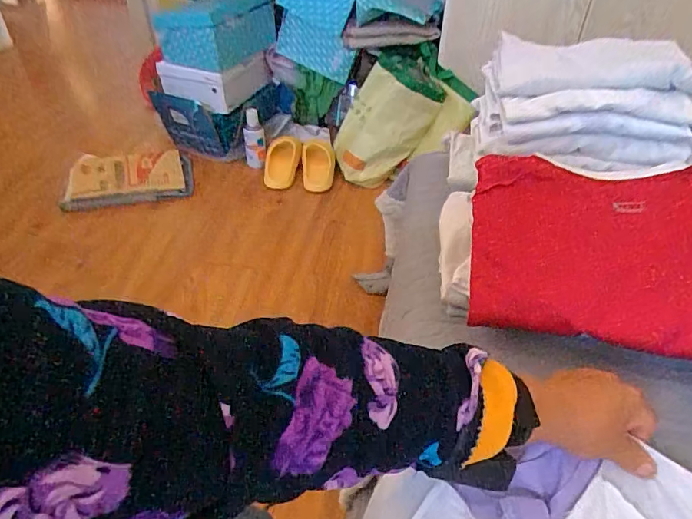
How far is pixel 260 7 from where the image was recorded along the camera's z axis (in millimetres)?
1505

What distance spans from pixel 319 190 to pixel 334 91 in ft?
1.45

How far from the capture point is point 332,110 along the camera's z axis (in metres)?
1.90

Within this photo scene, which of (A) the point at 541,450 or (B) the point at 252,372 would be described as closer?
(B) the point at 252,372

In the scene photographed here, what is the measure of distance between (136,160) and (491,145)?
137.6cm

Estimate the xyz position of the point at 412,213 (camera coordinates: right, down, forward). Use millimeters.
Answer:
(138, -93, 1002)

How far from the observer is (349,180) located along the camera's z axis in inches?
61.98

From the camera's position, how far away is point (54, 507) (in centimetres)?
16.2

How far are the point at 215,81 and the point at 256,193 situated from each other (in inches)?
15.39

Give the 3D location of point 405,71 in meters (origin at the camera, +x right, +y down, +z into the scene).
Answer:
(0.184, -0.571, 1.507)

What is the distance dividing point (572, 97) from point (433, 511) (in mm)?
471

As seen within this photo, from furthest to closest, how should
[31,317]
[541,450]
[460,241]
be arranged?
[460,241] > [541,450] > [31,317]

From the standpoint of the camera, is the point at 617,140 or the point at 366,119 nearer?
the point at 617,140

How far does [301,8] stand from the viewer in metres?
1.63

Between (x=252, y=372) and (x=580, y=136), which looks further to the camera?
(x=580, y=136)

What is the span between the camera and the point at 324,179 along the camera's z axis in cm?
155.8

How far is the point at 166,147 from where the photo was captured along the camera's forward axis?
1.72 m

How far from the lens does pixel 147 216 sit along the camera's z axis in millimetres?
1487

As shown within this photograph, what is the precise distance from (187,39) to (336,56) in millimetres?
486

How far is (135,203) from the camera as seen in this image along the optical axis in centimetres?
149.2

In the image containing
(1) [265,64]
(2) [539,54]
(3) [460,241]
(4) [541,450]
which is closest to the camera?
(4) [541,450]

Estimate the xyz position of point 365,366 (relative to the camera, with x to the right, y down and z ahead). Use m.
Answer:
(0.011, 0.057, 0.254)

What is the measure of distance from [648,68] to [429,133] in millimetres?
837
